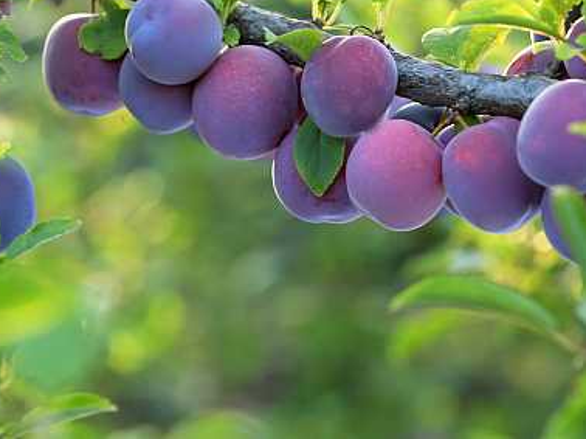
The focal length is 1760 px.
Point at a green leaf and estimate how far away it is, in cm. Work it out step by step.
Pixel: (476, 300)
Endpoints: (400, 292), (552, 315)
Size in the image = √((552 − 400)² + (315 − 292)²) = 154 px
Physical size ≈ 6.3 cm
Distance = focal length × physical size ÷ size in the image = 1760 × 6.3 ÷ 154 = 72.0 cm
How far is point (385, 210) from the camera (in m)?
0.854
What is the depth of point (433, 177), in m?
0.859
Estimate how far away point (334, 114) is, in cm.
85.3
